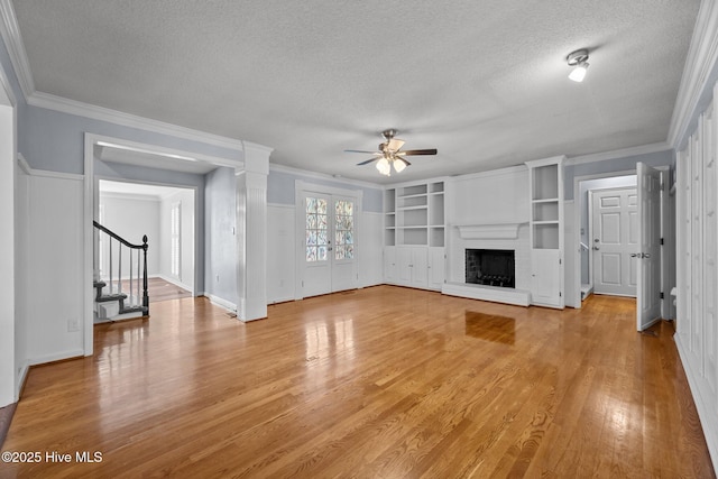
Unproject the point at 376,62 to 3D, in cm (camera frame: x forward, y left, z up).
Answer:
(232, -13, 132)

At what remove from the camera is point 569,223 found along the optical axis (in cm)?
514

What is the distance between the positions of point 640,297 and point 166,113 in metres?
5.82

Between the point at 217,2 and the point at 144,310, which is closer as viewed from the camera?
the point at 217,2

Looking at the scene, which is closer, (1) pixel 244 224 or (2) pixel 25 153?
(2) pixel 25 153

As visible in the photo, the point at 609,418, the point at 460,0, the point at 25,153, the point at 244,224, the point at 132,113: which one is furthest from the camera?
the point at 244,224

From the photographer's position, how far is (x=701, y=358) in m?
2.36

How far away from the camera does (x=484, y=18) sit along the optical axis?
1844mm

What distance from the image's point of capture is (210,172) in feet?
19.7

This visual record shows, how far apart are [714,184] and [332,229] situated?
546cm

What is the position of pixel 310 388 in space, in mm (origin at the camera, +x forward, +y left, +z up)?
(2428, 380, -1162)

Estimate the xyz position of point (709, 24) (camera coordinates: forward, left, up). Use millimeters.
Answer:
(1762, -1982, 1217)

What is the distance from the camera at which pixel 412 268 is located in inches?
284

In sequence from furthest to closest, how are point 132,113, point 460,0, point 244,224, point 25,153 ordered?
point 244,224, point 132,113, point 25,153, point 460,0

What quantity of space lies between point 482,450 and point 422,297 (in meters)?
4.36

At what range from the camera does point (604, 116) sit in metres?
3.36

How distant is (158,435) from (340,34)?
2717 millimetres

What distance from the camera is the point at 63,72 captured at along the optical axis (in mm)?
2494

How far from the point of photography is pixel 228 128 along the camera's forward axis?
12.4 ft

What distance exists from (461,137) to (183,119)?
3.34 metres

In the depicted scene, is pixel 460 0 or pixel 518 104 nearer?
pixel 460 0

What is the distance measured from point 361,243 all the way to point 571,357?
4751mm

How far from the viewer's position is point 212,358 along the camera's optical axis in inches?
120
